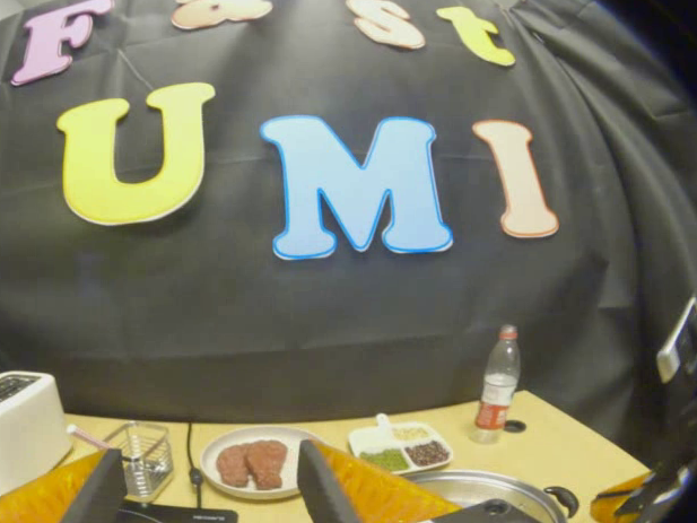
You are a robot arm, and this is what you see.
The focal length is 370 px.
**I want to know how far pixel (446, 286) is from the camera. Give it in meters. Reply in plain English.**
Looking through the camera, pixel (446, 286) is about 0.765 meters away.

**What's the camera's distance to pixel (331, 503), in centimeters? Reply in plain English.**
The estimated depth of pixel (331, 503) from the camera is 9.5 centimeters.

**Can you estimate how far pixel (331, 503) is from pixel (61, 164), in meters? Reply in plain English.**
A string stretched from pixel (61, 164) to pixel (331, 503) would measure 0.821 meters.

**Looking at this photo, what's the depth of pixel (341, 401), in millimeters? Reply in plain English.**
The range from the camera to pixel (341, 401) is 700 millimeters.

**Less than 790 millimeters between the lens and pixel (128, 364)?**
yes

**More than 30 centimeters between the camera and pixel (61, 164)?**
yes

